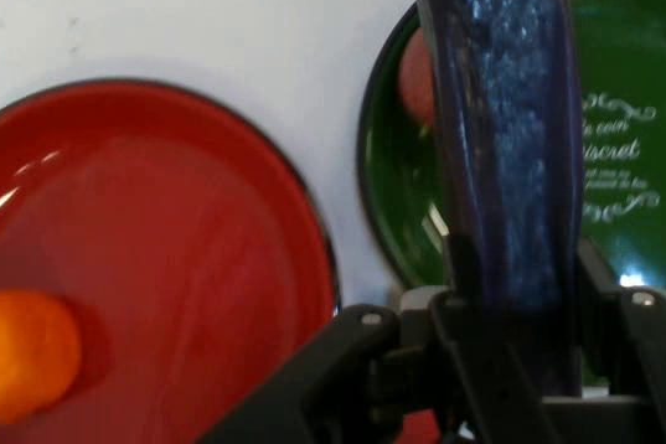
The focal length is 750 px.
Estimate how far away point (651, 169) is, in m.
0.37
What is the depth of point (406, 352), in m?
0.13
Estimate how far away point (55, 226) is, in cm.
40.7
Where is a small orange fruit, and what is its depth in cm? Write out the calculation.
Location: (27, 355)
Endpoints: (34, 292), (34, 412)
Size in the image = 412 - 292 = 120 px
Physical size ≈ 5.8 cm
Distance = focal length · physical size / size in the image = 750 · 5.8 / 120 = 36.2 cm
